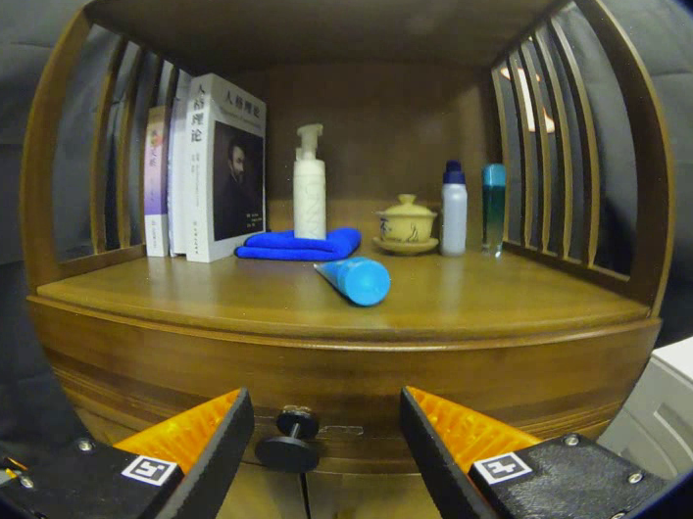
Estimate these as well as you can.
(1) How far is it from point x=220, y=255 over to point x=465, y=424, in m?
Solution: 0.346 m.
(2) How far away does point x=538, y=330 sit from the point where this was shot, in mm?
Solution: 164 mm.
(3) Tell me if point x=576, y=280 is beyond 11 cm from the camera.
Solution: Yep.
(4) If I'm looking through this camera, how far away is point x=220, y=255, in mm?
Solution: 373 mm.
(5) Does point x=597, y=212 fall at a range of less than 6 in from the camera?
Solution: Nope.
